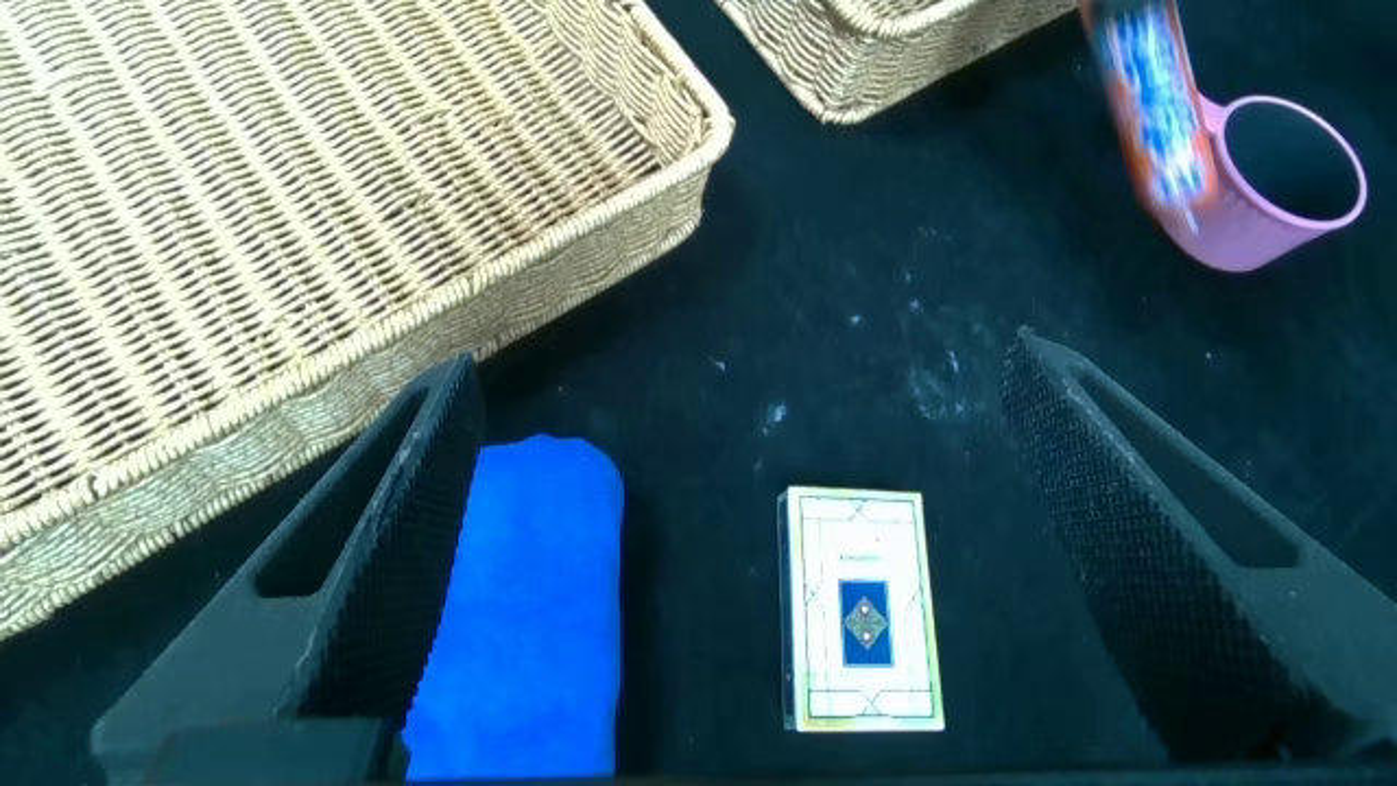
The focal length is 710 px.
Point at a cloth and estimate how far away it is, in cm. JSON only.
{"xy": [511, 717], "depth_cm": 22.3}
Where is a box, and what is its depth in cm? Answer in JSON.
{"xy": [861, 684], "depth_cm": 27.4}
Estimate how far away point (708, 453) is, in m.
0.315
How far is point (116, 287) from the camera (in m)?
0.295
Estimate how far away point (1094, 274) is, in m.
0.392
